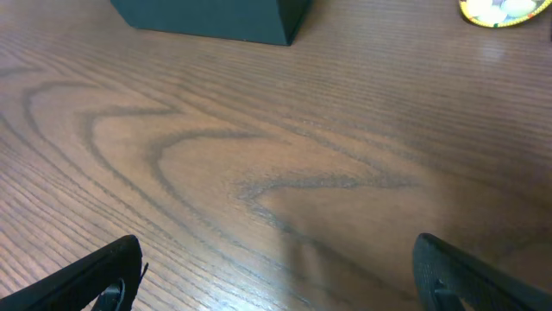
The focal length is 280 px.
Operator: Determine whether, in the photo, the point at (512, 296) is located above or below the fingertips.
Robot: The point at (512, 296) appears below the fingertips in the photo.
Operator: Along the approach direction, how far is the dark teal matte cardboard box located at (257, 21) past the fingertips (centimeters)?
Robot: About 19.4 cm along the axis.
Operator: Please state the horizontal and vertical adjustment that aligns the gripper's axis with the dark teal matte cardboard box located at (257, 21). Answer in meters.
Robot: To center the dark teal matte cardboard box located at (257, 21) on the tool axis, the gripper moves 0.015 m left and 0.076 m up.
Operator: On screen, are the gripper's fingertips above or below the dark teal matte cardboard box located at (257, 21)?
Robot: In the photo, the gripper's fingertips are below the dark teal matte cardboard box located at (257, 21).
